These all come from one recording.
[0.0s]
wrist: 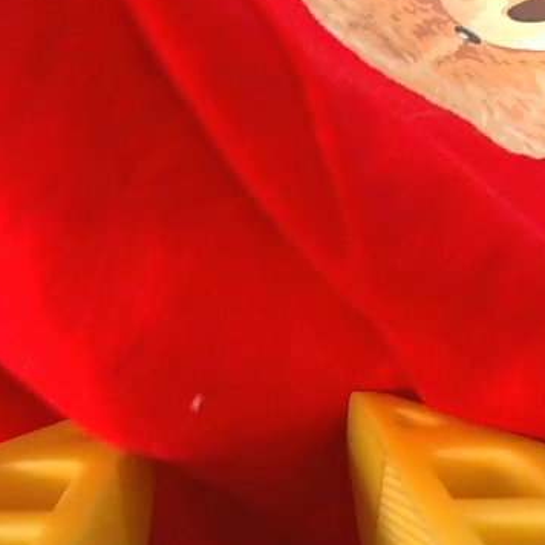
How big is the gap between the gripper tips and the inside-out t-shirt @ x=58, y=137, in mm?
53 millimetres
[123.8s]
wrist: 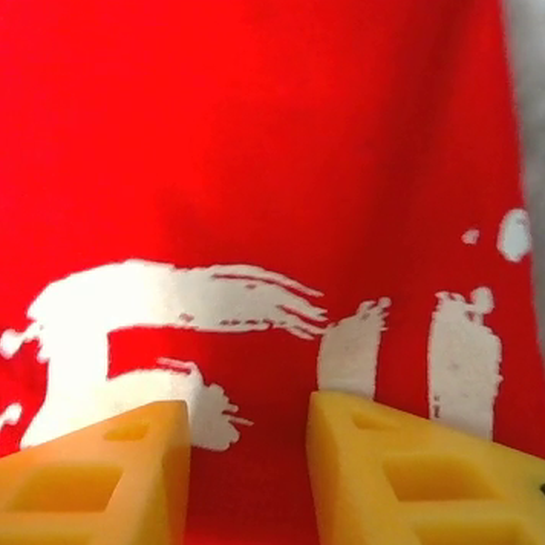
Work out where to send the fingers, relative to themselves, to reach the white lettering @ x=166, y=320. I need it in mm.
13 millimetres to the left / 13 millimetres up / 9 millimetres forward
